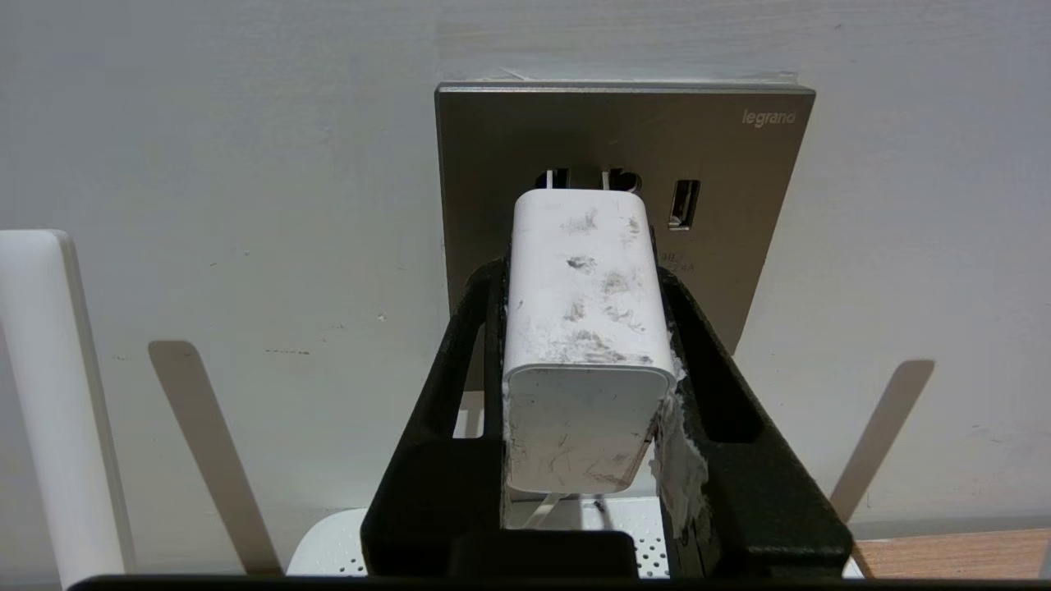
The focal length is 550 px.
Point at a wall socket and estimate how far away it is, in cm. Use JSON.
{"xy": [695, 140], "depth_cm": 12.6}
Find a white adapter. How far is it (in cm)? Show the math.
Position in the image: (589, 372)
Endpoints: (505, 338), (668, 344)
Span in the image = √((668 - 505)² + (344 - 338)²) = 163 px
Actual span ≈ 2.9 cm
Distance = focal length · actual span / span in the image = 550 · 2.9 / 163 = 9.8 cm
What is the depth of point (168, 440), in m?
0.181
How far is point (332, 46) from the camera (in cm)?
12.0
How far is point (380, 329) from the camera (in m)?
0.160
